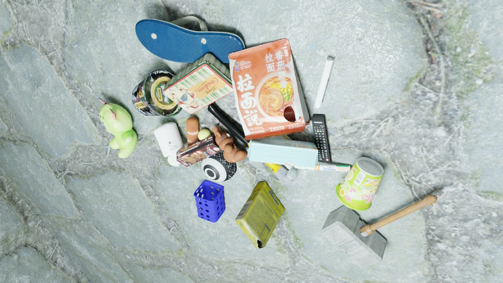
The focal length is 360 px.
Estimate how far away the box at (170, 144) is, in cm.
119.9
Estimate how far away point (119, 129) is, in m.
1.221
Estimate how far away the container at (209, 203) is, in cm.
126.9
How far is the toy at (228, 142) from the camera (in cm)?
108.2
